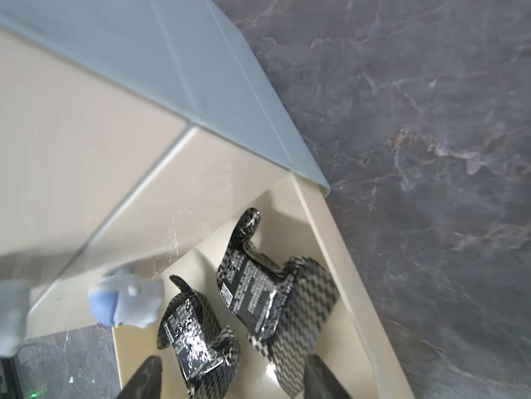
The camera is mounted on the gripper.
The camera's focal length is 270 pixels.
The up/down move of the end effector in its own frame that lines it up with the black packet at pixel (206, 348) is 0.06 m down.
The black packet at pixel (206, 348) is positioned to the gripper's left.
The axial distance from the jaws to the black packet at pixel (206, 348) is 0.06 m.
